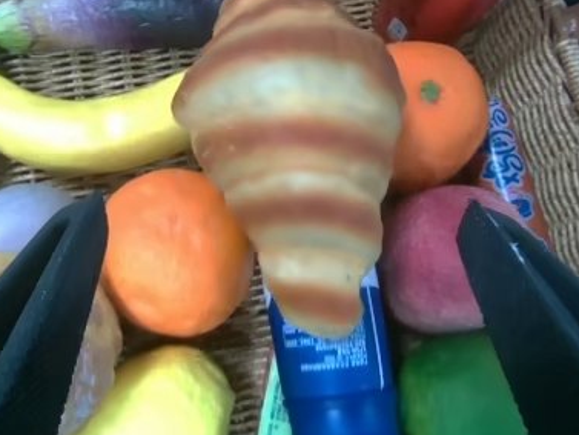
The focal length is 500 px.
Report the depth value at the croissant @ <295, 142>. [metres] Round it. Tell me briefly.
The depth of the croissant @ <295, 142> is 0.17 m.

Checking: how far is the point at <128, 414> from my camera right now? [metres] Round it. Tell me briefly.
The point at <128, 414> sits 0.19 m from the camera.

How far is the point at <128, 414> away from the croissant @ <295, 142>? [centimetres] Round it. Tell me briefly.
The distance from the point at <128, 414> to the croissant @ <295, 142> is 12 cm.

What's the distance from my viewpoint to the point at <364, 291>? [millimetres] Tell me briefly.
Along the camera's viewing axis, the point at <364, 291> is 202 mm out.

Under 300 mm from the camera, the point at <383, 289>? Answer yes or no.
yes

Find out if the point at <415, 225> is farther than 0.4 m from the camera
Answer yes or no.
no

